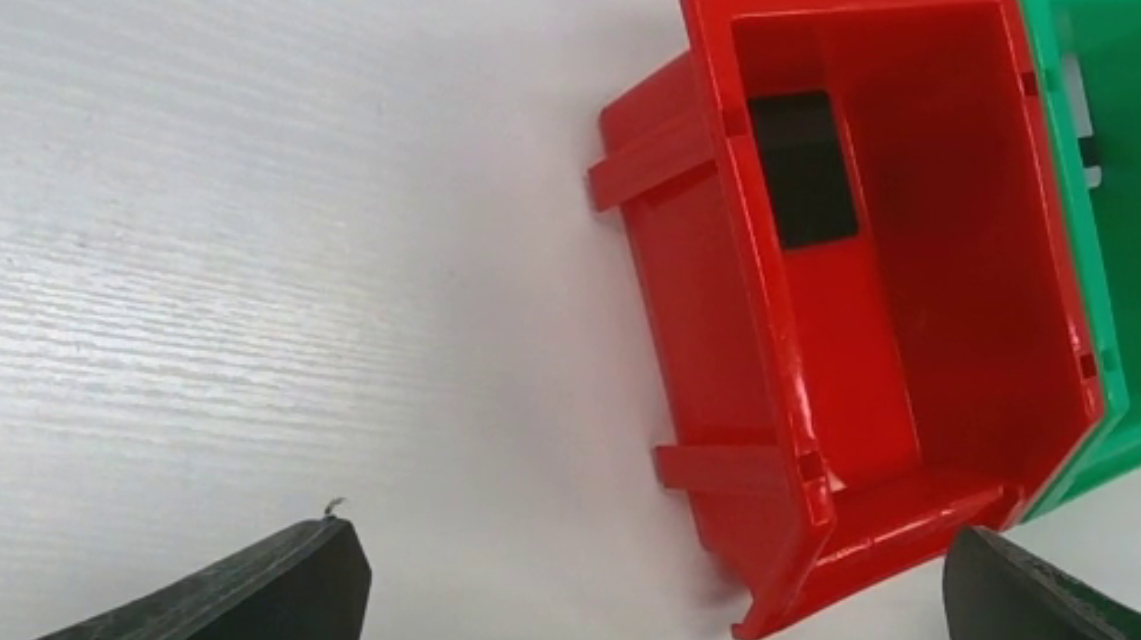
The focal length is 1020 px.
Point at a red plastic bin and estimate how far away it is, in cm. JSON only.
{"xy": [824, 174], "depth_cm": 35.6}
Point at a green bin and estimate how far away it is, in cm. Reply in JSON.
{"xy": [1139, 31], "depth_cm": 38.2}
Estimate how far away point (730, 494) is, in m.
0.292
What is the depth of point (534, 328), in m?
0.304
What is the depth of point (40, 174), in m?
0.242
